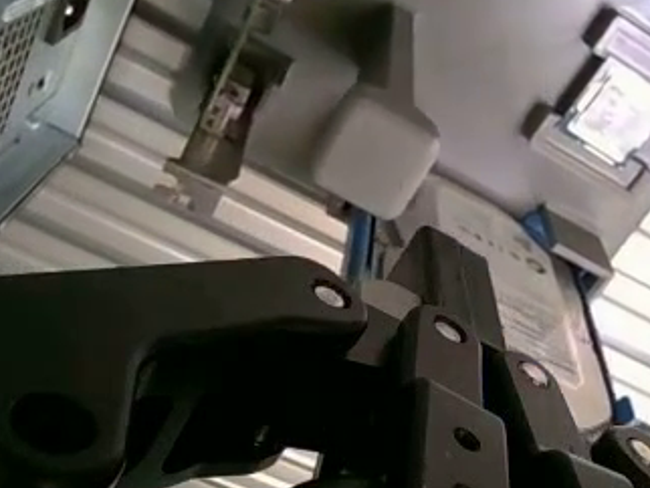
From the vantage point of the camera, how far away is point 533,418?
0.353 feet

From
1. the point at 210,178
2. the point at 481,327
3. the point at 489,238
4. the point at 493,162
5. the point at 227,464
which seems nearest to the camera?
the point at 227,464

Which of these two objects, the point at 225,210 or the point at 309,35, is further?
the point at 225,210

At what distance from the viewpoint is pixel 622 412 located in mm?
270

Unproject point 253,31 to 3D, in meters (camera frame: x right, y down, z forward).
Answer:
(-0.023, -0.070, 0.271)

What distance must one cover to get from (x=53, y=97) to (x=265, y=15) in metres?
0.127

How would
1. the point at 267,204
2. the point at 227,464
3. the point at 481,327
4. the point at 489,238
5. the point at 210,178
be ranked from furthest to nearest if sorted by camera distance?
the point at 267,204 > the point at 489,238 > the point at 210,178 > the point at 481,327 > the point at 227,464

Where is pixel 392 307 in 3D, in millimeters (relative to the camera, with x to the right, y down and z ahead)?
(11, 10, 130)

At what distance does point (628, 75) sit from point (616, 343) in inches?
6.05

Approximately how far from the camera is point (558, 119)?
0.337 m

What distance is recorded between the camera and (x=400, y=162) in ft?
0.716

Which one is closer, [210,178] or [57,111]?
[210,178]

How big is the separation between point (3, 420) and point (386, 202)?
0.534 feet

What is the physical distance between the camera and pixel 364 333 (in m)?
0.117

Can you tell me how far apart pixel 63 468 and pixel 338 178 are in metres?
0.160

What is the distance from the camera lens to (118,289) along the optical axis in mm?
94

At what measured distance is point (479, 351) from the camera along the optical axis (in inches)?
4.58

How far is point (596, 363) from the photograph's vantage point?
0.291 m

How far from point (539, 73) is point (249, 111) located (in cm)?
12.5

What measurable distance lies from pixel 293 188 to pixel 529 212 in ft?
0.366

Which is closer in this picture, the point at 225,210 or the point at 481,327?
the point at 481,327

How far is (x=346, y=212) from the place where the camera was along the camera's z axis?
33.3 centimetres

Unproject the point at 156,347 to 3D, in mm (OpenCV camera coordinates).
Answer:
(-18, 11, 88)
